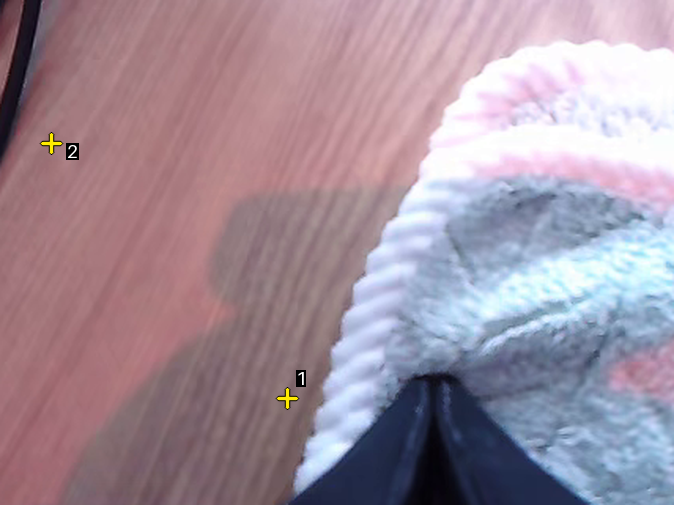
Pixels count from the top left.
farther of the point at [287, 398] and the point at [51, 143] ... point at [51, 143]
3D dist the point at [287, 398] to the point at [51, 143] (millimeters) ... 97
